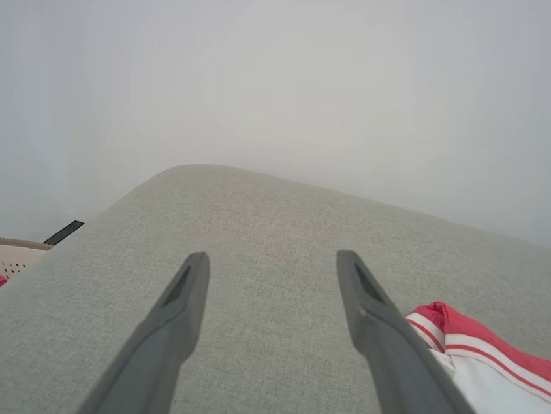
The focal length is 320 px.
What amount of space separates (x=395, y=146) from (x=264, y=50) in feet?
0.947

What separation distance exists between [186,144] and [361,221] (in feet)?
1.405

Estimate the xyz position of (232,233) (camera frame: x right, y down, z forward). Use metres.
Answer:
(-0.049, 0.030, 0.361)

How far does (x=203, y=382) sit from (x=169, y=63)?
1.864 ft

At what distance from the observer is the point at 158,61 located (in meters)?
0.607

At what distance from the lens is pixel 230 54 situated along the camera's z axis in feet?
1.867

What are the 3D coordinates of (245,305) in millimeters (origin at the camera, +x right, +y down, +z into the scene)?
(-26, 85, 277)

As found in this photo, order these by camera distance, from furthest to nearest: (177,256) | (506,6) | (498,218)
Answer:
1. (498,218)
2. (506,6)
3. (177,256)

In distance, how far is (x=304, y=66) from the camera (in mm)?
552

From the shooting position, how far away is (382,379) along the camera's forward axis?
0.069 m

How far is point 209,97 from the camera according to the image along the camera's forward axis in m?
0.616

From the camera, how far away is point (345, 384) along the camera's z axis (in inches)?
9.03

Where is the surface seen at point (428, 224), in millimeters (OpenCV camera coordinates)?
(206, 24, 432)

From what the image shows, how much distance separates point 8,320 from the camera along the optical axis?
251mm

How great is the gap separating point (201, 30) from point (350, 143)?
0.333m

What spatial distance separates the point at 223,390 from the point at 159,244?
0.171m

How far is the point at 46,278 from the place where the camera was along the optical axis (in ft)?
0.958

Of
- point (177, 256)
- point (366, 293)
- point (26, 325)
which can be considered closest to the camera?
point (366, 293)

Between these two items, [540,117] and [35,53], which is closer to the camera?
[540,117]

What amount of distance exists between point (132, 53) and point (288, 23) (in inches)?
12.18

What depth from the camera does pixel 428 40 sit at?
0.494 metres

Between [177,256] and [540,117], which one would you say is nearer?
[177,256]

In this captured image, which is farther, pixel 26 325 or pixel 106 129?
pixel 106 129
